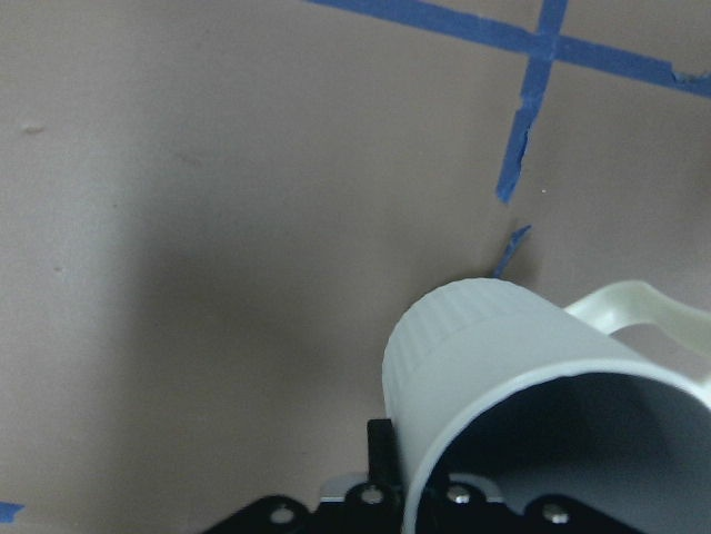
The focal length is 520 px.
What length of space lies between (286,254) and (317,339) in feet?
0.128

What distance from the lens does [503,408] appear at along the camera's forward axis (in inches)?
8.47

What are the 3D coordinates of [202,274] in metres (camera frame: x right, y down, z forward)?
(-0.064, 0.002, 0.212)

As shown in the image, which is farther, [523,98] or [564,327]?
[523,98]

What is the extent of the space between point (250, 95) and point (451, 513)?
16.3cm

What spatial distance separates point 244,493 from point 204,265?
0.342 ft

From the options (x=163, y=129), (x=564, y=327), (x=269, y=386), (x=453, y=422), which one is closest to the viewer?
(x=453, y=422)

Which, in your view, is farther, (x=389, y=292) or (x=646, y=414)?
(x=389, y=292)

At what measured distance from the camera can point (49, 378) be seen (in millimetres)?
216

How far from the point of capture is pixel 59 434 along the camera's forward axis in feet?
0.723

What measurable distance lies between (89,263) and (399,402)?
0.455 ft

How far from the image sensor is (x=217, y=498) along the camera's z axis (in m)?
0.230

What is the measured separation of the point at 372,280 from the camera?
0.217m

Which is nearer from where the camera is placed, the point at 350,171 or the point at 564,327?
the point at 564,327

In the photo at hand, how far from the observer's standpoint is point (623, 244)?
0.221 metres

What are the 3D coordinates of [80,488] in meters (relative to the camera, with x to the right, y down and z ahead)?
(-0.122, 0.096, 0.225)

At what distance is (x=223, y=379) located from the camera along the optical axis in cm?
22.1

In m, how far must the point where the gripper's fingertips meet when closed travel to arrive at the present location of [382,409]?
0.067

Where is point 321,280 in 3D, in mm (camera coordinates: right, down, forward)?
(-15, 5, 216)

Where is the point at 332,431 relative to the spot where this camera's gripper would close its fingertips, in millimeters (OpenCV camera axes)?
(-24, 14, 67)

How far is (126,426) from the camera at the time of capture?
22.2 centimetres

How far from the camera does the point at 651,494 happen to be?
5.96 inches

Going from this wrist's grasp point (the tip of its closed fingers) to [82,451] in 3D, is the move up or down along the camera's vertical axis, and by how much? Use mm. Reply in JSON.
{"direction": "down", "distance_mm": 21}

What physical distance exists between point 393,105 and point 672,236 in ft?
0.434

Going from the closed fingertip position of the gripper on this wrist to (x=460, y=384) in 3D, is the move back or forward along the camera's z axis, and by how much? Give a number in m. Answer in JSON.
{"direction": "back", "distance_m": 0.027}

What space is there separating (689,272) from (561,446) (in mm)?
103

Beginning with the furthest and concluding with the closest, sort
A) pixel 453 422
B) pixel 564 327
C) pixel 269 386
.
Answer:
pixel 269 386
pixel 564 327
pixel 453 422
